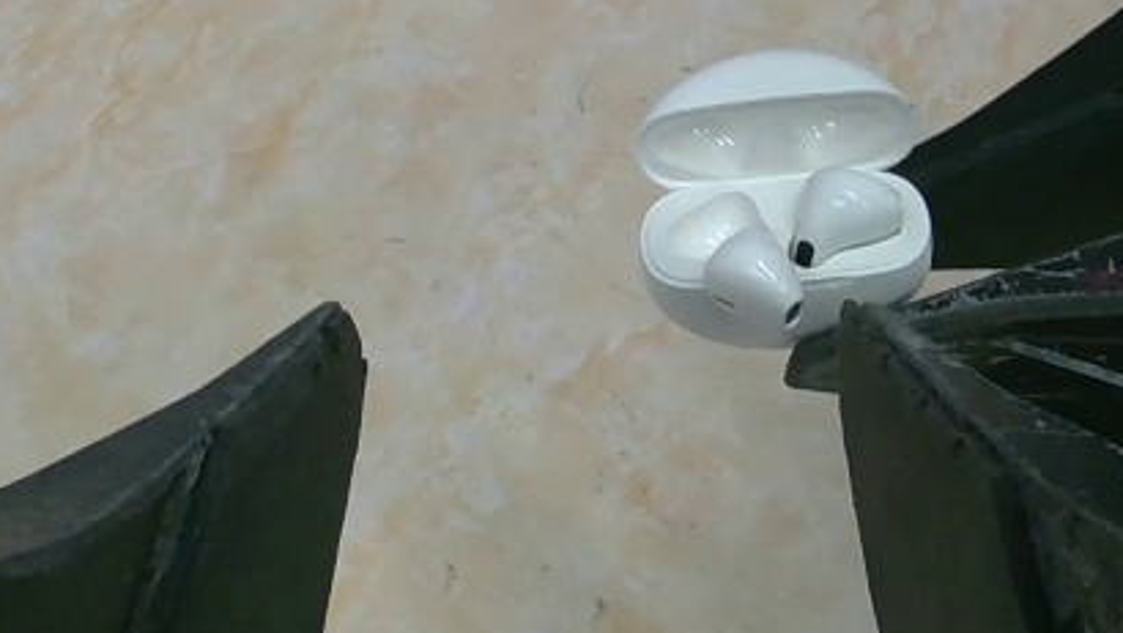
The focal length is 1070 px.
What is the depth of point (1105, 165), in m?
0.183
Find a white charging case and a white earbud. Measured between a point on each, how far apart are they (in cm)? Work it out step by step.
White charging case: at (760, 121), depth ≈ 17.5 cm
White earbud: at (844, 212), depth ≈ 17.0 cm
Offset across the image ≈ 1.9 cm
Depth offset = 17.5 - 17.0 = 0.5 cm
Distance = √(offset across the image² + depth offset²) = √(1.9² + 0.5²) = 2.0 cm
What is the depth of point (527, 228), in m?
0.444
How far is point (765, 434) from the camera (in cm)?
37.9
